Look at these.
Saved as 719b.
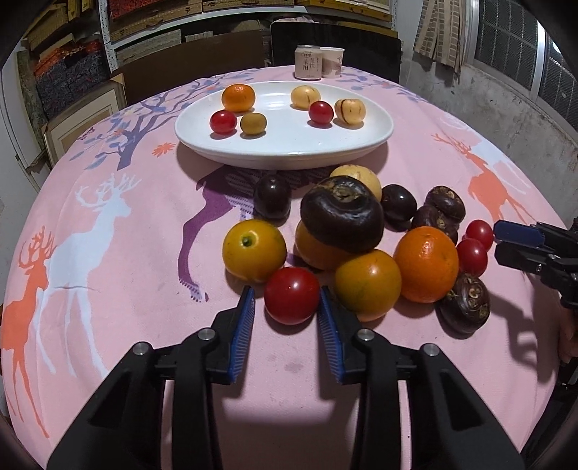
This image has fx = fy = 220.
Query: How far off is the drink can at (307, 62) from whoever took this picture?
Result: approx. 0.390 m
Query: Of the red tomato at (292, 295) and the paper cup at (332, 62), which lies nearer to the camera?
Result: the red tomato
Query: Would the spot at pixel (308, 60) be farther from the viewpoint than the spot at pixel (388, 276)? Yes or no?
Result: yes
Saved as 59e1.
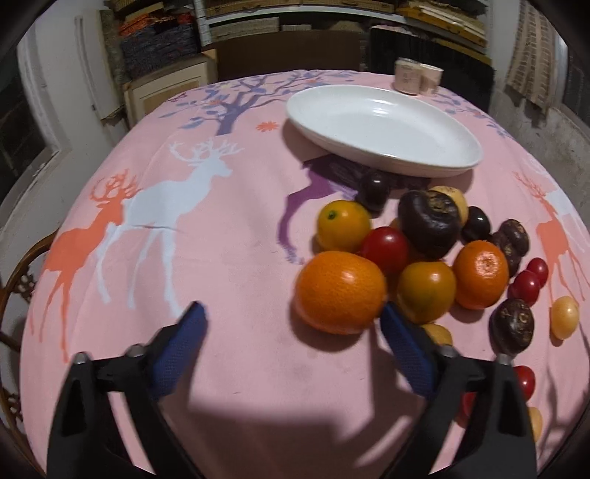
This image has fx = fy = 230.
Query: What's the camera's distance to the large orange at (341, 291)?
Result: approx. 0.094 m
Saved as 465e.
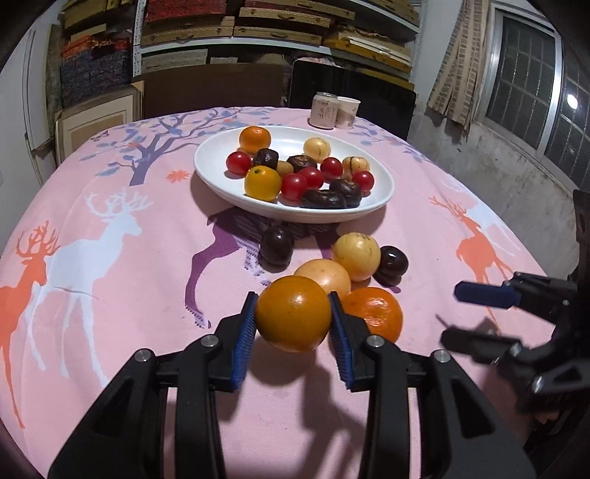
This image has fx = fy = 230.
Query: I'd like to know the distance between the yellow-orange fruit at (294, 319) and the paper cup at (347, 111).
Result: approx. 0.573 m
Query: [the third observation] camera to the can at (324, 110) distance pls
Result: approx. 0.476 m
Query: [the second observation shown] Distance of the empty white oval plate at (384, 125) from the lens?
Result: approx. 0.265 m
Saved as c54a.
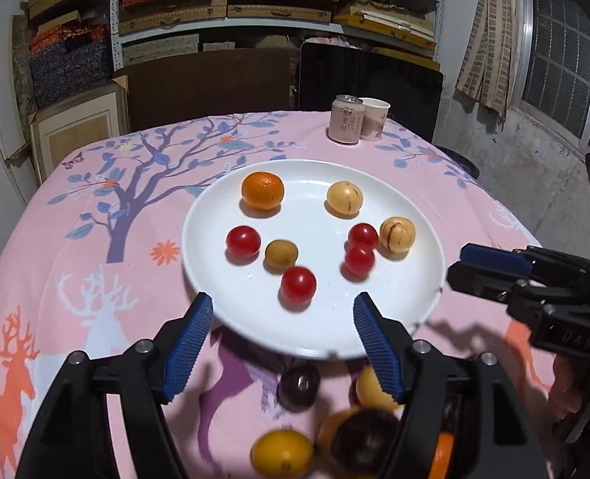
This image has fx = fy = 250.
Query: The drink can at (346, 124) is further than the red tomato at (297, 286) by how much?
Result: approx. 0.253 m
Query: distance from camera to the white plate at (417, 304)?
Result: approx. 0.195 m
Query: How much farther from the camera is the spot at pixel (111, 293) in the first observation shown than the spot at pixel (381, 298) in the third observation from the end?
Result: 0.022 m
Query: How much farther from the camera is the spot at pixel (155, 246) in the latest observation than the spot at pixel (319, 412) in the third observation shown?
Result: 0.131 m
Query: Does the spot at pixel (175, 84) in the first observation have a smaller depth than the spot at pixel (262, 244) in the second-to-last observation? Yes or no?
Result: no
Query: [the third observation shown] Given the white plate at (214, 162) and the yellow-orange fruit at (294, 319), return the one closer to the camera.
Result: the yellow-orange fruit
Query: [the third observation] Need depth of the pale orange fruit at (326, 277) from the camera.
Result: approx. 0.153 m
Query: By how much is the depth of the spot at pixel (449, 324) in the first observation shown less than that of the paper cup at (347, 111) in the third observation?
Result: 0.399 m
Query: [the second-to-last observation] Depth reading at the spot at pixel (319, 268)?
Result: approx. 0.157 m
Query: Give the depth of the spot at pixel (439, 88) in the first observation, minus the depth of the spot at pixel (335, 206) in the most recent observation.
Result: 0.718 m
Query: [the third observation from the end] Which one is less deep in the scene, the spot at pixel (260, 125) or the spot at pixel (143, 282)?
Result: the spot at pixel (143, 282)
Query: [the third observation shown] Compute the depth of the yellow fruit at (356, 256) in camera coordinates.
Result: approx. 0.167 m
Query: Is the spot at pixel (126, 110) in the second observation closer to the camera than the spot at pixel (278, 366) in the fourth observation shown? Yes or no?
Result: no
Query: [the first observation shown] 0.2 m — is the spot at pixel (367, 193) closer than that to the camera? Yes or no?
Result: yes
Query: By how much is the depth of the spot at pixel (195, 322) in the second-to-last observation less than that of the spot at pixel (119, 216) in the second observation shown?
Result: 0.052 m
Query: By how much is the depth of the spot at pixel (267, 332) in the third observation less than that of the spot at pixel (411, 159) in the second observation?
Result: 0.059 m
